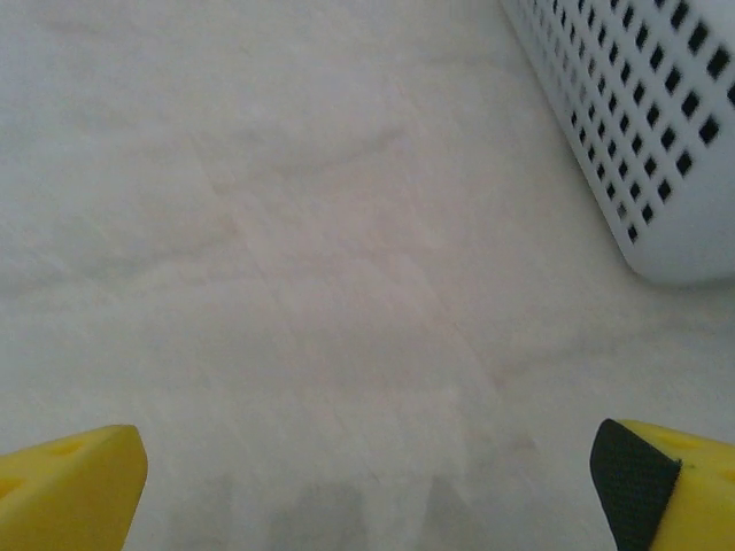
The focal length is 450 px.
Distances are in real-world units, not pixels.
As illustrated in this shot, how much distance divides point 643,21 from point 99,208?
20.9cm

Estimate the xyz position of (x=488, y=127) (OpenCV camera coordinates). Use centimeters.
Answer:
(6.3, -7.5, 22.6)

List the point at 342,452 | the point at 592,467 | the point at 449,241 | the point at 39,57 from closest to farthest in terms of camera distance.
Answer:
the point at 592,467 < the point at 342,452 < the point at 449,241 < the point at 39,57

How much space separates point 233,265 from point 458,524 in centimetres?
12.0

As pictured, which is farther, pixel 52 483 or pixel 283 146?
pixel 283 146

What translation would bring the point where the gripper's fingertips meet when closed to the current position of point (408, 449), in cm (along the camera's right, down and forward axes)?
(1.4, 2.2, 5.7)

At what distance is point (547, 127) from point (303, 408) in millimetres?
183

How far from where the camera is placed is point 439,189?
204mm

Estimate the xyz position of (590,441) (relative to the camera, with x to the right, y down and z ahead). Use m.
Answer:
(0.080, 0.058, 0.157)

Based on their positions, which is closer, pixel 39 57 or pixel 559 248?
pixel 559 248

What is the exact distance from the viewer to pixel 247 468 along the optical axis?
143mm

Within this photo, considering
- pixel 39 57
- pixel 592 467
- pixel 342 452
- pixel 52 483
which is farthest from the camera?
pixel 39 57

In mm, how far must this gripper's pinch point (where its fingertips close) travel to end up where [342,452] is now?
60

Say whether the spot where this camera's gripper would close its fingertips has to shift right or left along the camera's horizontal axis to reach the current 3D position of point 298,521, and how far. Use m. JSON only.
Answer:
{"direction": "left", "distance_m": 0.021}

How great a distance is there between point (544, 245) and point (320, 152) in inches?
4.26

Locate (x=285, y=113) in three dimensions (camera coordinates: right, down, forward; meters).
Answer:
(-0.037, -0.080, 0.218)

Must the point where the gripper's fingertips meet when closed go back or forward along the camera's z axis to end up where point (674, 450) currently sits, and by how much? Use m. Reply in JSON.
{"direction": "back", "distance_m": 0.018}

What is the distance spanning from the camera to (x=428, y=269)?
0.602ft

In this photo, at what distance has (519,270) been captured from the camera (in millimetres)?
188

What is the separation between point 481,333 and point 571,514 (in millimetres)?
66

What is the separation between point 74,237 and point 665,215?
0.719 ft

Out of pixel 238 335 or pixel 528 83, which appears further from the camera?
pixel 528 83

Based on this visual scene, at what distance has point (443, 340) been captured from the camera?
170mm

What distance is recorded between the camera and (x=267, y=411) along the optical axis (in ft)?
0.497

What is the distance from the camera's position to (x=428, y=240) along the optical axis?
19.0cm

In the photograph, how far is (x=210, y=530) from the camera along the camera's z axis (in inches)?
5.26

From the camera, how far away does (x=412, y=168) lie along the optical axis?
0.209 meters
